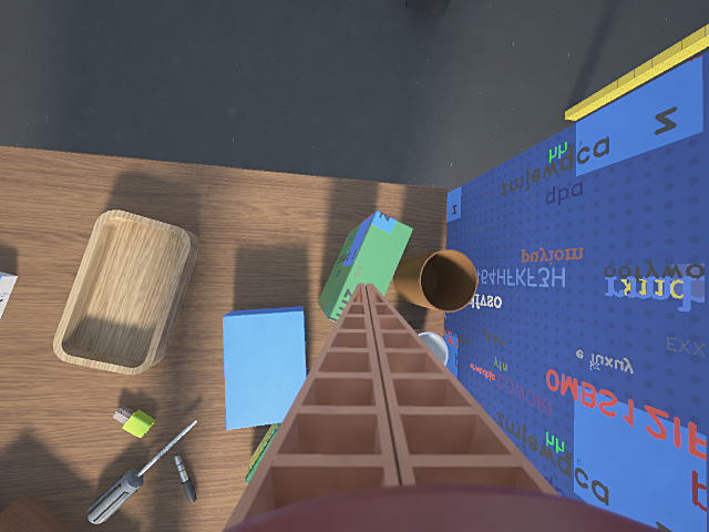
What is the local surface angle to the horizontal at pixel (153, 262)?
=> 0°
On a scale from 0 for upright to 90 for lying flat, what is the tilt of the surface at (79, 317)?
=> 1°
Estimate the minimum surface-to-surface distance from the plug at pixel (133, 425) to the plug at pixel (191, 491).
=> 40 millimeters
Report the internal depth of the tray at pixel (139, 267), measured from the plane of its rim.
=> 22 millimeters
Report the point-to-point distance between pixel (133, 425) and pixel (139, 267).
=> 166 millimeters
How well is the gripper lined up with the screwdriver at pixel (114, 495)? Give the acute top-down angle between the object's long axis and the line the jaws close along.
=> 44°
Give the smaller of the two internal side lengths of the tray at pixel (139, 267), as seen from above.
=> 77 millimeters
